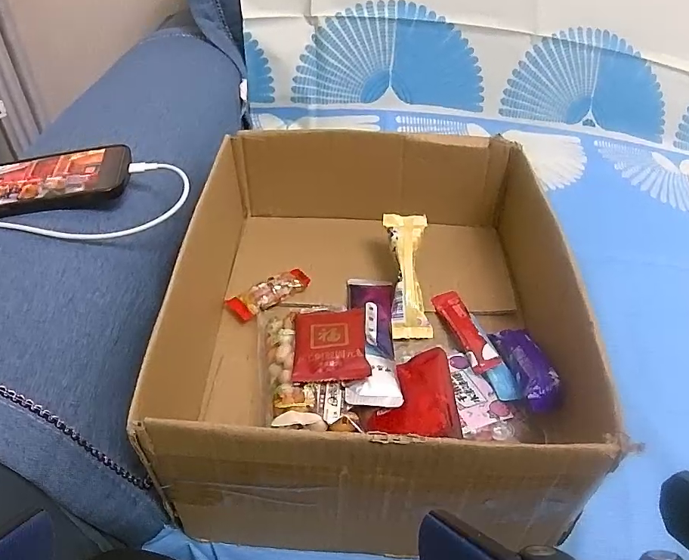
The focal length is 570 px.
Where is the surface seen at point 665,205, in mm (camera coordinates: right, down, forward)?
(435, -116, 666)

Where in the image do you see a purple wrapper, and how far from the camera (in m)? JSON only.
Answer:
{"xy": [525, 368], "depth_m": 0.391}

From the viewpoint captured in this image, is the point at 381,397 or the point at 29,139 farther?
the point at 29,139

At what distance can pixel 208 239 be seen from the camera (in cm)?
44.1

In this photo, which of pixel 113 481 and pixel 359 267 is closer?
pixel 113 481

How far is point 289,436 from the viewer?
0.27 meters

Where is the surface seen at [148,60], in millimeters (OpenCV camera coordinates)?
(-231, -285, 643)

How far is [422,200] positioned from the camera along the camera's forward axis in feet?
1.84

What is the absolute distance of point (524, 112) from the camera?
2.511 ft

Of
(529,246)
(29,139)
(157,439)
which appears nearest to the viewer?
(157,439)

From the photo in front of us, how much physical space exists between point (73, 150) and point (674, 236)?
2.213 ft

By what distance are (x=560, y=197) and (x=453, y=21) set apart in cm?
27.3

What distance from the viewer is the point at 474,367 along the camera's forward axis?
0.41 meters

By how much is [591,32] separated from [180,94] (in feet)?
1.86

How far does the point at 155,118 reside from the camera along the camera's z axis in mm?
526

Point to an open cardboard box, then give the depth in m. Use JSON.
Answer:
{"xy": [375, 485], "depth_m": 0.295}

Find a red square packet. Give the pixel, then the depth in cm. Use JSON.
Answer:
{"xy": [329, 348], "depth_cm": 39.6}

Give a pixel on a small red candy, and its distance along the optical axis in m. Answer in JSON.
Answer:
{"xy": [267, 295], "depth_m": 0.476}

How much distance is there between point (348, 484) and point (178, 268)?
18.4 cm

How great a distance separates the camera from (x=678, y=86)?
2.342ft

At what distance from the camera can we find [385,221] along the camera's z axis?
505 millimetres

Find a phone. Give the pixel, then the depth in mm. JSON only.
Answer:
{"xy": [38, 184], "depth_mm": 388}

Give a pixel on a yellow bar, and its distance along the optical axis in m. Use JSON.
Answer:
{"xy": [409, 276], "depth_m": 0.466}
